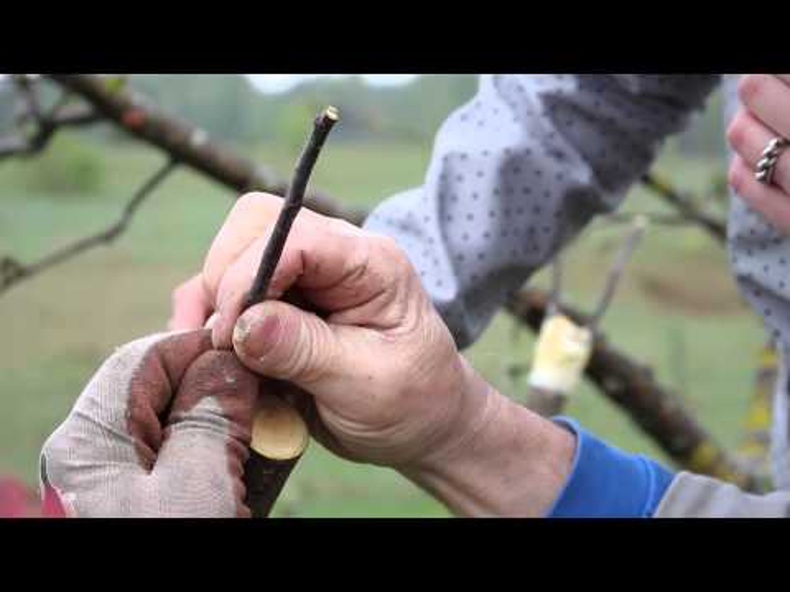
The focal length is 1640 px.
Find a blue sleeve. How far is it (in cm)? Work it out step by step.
Pixel: (609, 481)
Edge pixels: (571, 474), (665, 492)
Size in the image = sqrt((665 - 571)^2 + (492 - 474)^2) = 96 px
Physical size: about 4.2 cm
Depth = focal length * physical size / size in the image = 1640 * 4.2 / 96 = 71.8 cm
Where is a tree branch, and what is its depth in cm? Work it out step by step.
Pixel: (642, 398)
Edge pixels: (517, 293), (757, 487)
Size in the image = sqrt((757 - 517)^2 + (487 - 293)^2) = 309 px
Physical size: about 21.6 cm
Depth = focal length * physical size / size in the image = 1640 * 21.6 / 309 = 114.6 cm
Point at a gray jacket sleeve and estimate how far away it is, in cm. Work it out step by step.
Pixel: (527, 180)
Edge pixels: (418, 268), (715, 78)
Size in the image = sqrt((715 - 418)^2 + (268 - 78)^2) = 353 px
Physical size: about 18.1 cm
Depth = focal length * physical size / size in the image = 1640 * 18.1 / 353 = 84.1 cm
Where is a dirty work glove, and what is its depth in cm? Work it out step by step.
Pixel: (155, 433)
Edge pixels: (45, 500), (254, 375)
Size in the image = sqrt((254 - 45)^2 + (500 - 375)^2) = 244 px
Physical size: about 9.5 cm
Depth = focal length * physical size / size in the image = 1640 * 9.5 / 244 = 63.9 cm
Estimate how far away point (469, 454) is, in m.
0.718
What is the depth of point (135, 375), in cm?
64.9
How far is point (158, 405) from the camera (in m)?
0.654
